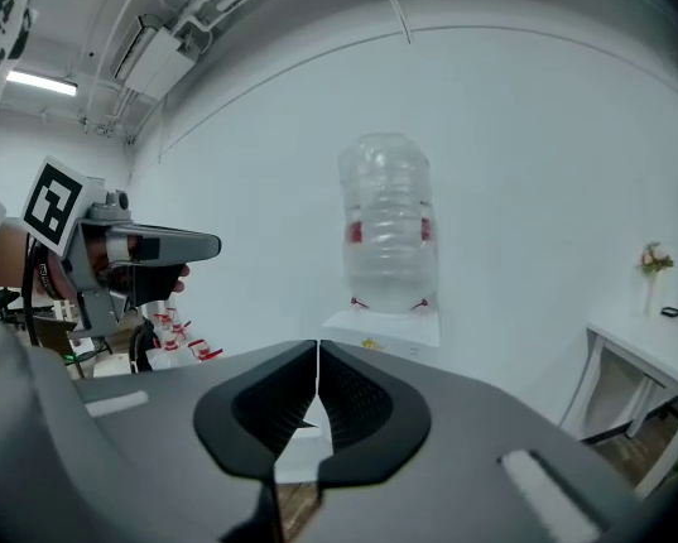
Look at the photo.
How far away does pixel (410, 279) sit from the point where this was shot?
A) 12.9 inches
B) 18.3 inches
B
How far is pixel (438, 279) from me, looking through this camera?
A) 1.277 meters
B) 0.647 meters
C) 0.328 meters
B
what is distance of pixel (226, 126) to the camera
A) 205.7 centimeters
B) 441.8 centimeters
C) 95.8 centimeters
C
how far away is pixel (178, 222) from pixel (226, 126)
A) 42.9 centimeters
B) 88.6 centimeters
B
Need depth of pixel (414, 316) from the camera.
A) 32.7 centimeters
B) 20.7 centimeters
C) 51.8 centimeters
C
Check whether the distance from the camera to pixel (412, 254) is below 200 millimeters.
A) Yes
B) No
B
